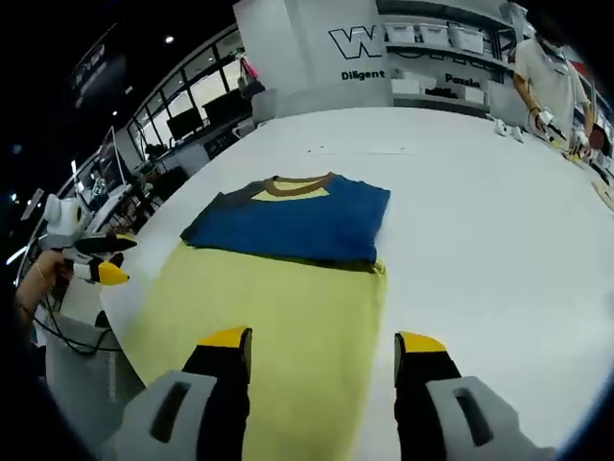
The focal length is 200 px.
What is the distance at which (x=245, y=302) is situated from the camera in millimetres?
215

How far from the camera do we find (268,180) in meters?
0.408

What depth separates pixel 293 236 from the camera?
267 mm

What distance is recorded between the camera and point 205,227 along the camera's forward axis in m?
0.328

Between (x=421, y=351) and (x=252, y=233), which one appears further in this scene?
(x=252, y=233)

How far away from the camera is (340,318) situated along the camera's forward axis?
0.597 ft

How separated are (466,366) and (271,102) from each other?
7.905 ft

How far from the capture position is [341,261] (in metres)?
0.229

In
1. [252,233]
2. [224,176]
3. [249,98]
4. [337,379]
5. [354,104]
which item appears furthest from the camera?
[249,98]

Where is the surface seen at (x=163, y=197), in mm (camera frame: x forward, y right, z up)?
(2058, -2048, 574)

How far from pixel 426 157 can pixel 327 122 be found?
478 millimetres

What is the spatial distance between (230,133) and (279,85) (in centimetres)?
87.5

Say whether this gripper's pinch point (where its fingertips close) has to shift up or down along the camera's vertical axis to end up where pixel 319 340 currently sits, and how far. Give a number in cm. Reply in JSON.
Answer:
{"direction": "down", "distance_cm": 3.6}

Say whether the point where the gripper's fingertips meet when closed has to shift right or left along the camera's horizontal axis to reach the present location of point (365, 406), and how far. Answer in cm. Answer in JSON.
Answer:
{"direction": "right", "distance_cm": 2.6}

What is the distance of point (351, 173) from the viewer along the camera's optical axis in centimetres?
36.3

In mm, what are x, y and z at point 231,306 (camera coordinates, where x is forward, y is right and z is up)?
(213, -102, -77)

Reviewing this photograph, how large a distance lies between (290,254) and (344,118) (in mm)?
688

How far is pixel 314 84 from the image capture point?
1.984 metres

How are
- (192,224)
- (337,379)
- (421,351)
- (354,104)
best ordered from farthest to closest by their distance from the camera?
(354,104) → (192,224) → (337,379) → (421,351)

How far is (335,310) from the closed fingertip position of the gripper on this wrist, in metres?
0.063

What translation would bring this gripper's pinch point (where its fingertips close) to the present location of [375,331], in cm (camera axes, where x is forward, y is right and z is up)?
(3.7, 4.0, -2.7)

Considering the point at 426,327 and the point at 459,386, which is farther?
the point at 426,327

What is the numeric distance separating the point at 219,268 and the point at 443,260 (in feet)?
0.948

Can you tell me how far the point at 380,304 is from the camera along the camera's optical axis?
0.182m

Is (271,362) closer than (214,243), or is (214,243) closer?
(271,362)

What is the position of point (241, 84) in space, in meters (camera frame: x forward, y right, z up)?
(1.880, -0.987, 1.991)

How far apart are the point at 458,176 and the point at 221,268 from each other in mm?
431
